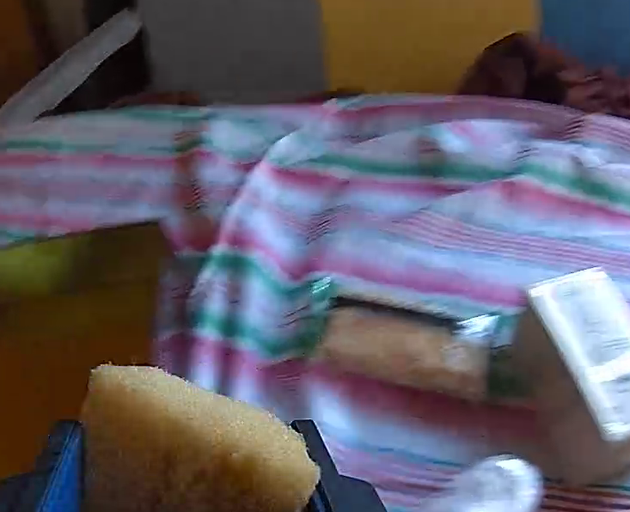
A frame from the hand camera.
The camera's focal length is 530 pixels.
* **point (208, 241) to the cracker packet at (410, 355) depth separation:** 9 centimeters
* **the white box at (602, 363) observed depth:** 23 centimeters
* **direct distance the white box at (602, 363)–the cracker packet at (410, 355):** 10 centimeters
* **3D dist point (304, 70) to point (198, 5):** 24 centimeters
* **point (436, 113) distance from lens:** 49 centimeters
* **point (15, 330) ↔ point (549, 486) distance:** 36 centimeters
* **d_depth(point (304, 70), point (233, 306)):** 63 centimeters
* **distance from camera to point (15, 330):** 33 centimeters
